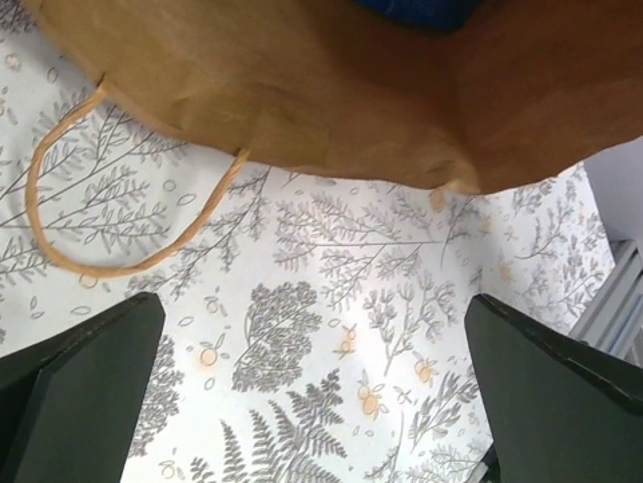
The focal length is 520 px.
* **greater camera distance (point column 575, row 462, point column 74, row 232):** point column 74, row 232
* **true distance point column 26, row 269 to point column 98, row 200:** 4cm
* **closest to lens, point column 413, row 475 or point column 98, row 200:** point column 98, row 200
* **depth at point column 26, row 269:** 22cm
